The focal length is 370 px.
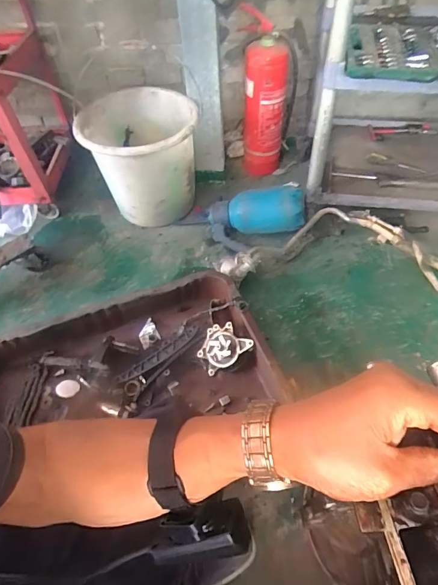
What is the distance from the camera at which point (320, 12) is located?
1.01 m

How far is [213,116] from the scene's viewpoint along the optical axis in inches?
42.15

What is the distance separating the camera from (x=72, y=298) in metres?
1.00

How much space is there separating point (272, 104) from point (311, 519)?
1179mm

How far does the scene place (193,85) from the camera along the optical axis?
3.388 ft

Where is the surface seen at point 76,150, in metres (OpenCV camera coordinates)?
(-0.390, -0.392, 1.039)

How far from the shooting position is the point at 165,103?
102.5 centimetres

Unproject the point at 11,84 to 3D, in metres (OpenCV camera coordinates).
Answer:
(-0.488, -0.490, 0.894)

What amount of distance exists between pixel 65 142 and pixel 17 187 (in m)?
0.23

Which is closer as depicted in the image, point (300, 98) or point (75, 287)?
point (75, 287)

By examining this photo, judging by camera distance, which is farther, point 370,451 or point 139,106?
point 139,106

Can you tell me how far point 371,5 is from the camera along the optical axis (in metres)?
0.88

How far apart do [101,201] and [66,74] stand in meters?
0.36

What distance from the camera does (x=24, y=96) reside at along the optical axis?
3.032 ft

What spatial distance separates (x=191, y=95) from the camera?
1.05 m

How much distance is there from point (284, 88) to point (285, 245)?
55.7 centimetres

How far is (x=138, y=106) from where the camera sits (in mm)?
1054

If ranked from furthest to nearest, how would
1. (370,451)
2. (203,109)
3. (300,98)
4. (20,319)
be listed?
1. (300,98)
2. (203,109)
3. (20,319)
4. (370,451)

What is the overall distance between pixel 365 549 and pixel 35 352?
762 millimetres

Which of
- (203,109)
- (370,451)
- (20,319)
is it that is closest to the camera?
(370,451)

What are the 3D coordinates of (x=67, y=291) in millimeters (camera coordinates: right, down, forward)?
(-402, -5, 1021)

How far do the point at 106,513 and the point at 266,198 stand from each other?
3.049 ft
